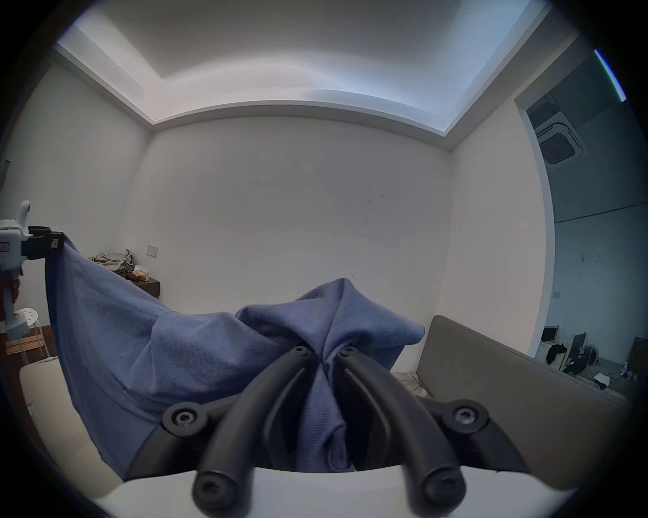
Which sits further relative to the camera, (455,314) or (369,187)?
(369,187)

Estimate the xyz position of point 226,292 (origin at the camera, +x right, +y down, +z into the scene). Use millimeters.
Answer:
(-721, 246, 1298)

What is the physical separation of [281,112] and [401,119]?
0.970 m

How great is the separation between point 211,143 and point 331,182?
1182 mm

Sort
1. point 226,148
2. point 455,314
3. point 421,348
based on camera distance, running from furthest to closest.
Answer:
point 226,148
point 421,348
point 455,314

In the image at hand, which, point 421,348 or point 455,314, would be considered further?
point 421,348

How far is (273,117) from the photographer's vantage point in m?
1.332

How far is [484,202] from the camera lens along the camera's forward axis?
0.870 m

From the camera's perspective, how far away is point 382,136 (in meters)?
1.294

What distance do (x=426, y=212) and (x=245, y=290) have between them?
143.4 centimetres

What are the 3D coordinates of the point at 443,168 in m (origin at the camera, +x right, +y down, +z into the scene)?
(0.987, -0.748, 1.268)

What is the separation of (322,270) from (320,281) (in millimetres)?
75

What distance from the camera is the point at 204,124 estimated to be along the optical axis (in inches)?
53.45

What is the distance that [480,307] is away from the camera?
804 mm

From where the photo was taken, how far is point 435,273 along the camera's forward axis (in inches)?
49.22

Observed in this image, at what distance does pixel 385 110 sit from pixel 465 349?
1782 mm

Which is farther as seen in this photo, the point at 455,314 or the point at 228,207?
the point at 228,207

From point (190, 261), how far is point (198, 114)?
1423mm

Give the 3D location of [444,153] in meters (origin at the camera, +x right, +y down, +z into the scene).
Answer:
(1.041, -0.913, 1.271)

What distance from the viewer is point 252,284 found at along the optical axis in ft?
4.239

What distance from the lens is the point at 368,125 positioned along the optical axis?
50.93 inches

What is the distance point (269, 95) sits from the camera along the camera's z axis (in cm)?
124.8

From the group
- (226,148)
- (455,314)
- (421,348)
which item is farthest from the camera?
(226,148)
